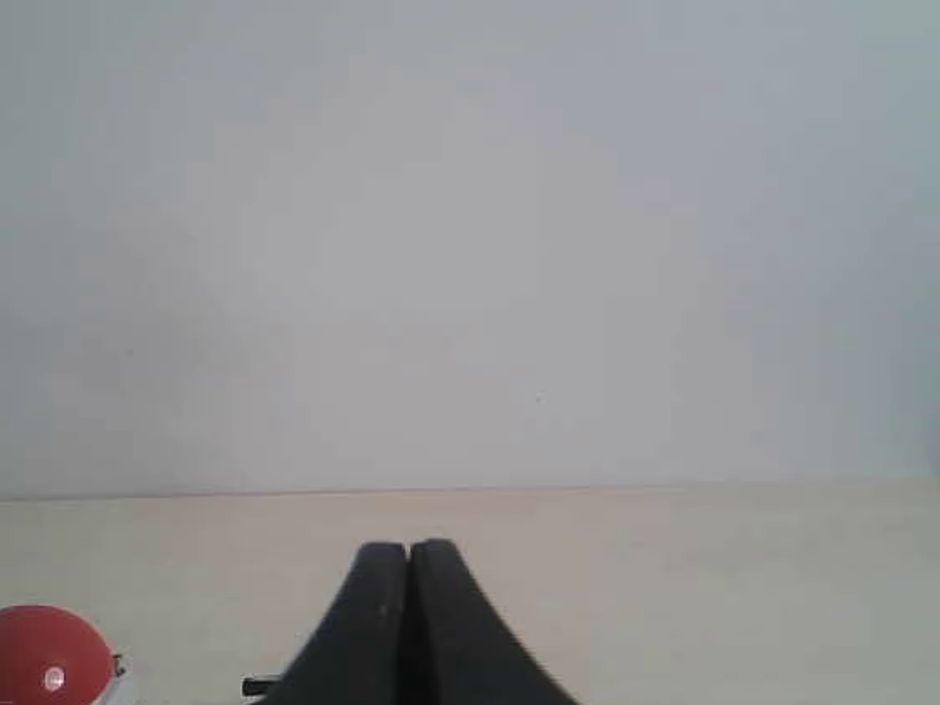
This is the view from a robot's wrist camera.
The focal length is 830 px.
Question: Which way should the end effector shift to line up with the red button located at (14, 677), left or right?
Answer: left

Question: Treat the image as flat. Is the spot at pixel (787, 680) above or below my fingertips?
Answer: below

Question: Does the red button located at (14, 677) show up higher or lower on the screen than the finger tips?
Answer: lower

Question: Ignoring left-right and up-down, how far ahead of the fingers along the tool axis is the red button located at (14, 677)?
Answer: 21.9 centimeters

